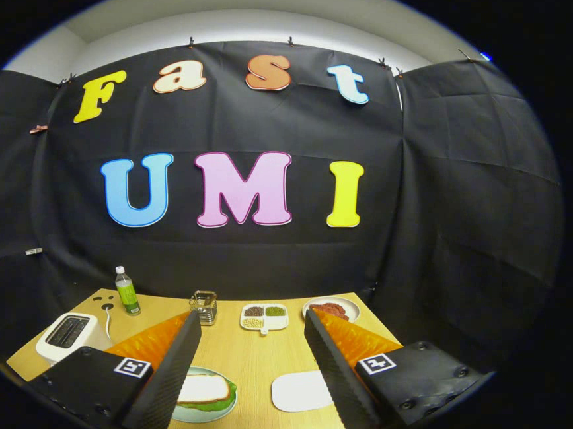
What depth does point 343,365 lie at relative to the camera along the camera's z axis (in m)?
0.072

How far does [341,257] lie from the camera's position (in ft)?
2.940

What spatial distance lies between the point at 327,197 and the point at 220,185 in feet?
1.363

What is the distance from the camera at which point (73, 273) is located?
62.5cm

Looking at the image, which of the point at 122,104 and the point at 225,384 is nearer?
the point at 225,384

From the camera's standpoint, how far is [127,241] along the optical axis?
699 mm

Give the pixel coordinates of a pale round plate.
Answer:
[195, 414]

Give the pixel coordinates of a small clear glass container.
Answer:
(204, 307)

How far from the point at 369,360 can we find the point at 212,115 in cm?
88.8

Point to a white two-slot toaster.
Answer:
(67,336)

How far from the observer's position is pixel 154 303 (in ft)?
2.148

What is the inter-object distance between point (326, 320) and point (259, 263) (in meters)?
0.723

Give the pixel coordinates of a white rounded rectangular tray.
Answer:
[300, 391]

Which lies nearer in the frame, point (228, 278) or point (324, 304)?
point (324, 304)

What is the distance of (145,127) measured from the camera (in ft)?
2.187

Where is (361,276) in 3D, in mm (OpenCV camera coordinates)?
(357, 320, 934)

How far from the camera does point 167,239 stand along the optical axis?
0.736 metres

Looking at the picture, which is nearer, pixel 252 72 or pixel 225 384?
pixel 225 384

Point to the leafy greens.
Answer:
(220, 403)

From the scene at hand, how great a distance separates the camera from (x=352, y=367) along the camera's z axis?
0.228ft

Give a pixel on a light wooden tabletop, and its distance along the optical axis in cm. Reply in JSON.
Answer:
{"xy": [248, 351], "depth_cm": 47.1}

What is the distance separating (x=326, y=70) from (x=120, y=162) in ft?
3.358

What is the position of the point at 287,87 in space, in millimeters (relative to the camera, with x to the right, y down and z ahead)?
(26, -618, 771)
